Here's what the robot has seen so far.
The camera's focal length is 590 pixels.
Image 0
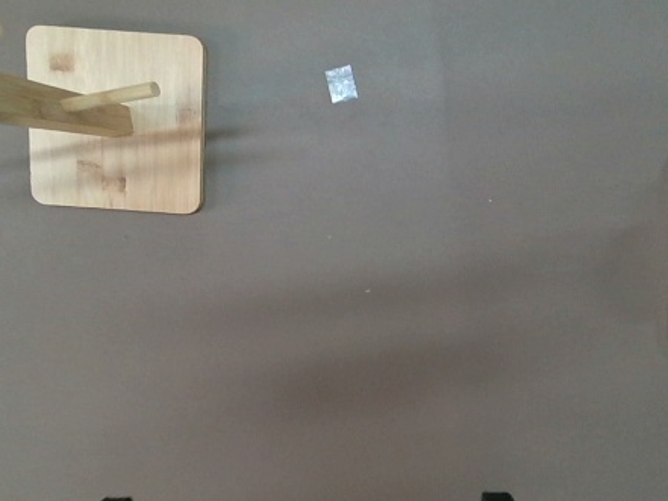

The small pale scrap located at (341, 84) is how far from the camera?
0.54 metres
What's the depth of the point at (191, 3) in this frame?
0.54 metres
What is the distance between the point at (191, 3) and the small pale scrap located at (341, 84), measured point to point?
0.15 metres
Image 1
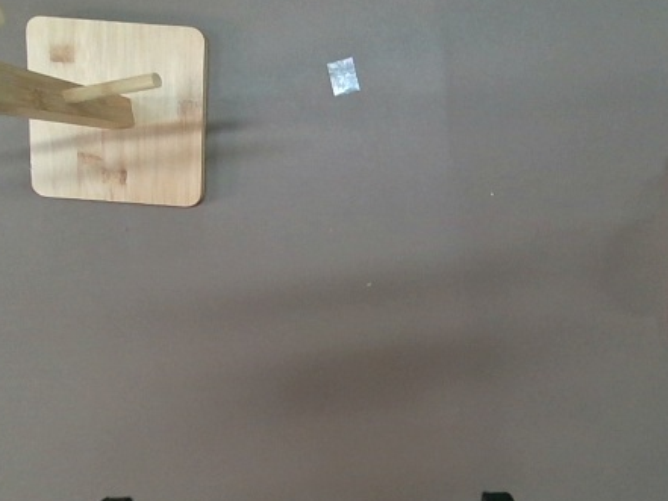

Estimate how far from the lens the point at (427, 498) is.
0.59 metres
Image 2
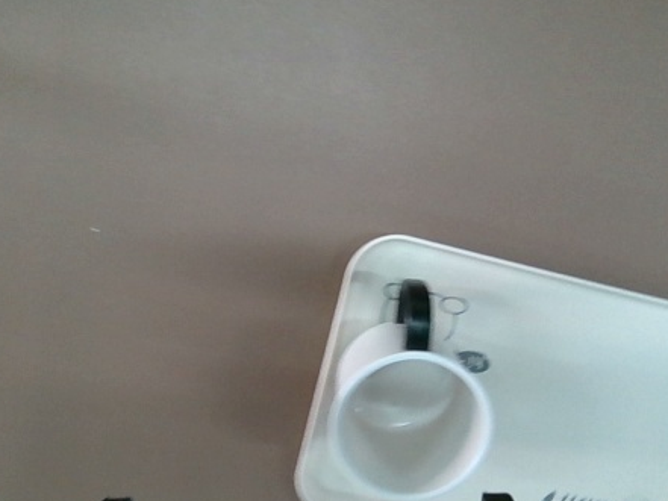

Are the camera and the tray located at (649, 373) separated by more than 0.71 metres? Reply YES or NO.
NO
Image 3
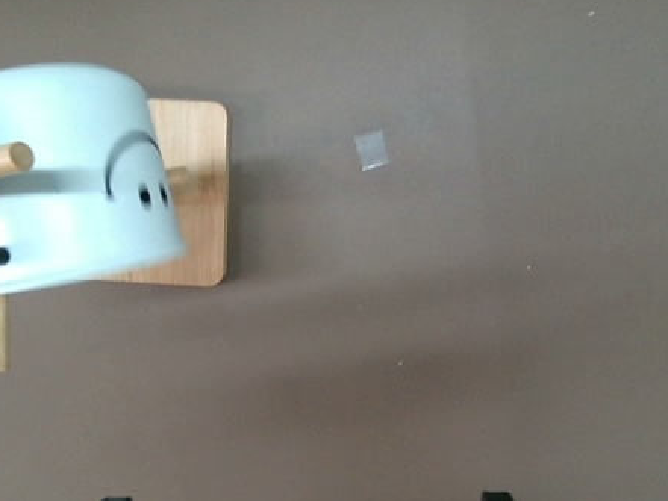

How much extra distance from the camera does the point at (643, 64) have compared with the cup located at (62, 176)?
0.26 metres
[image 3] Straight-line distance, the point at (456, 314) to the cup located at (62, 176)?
0.37 metres
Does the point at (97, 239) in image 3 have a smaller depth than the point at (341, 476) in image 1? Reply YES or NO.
YES
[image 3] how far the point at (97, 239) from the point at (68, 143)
0.04 metres
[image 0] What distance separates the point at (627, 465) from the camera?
0.58 metres
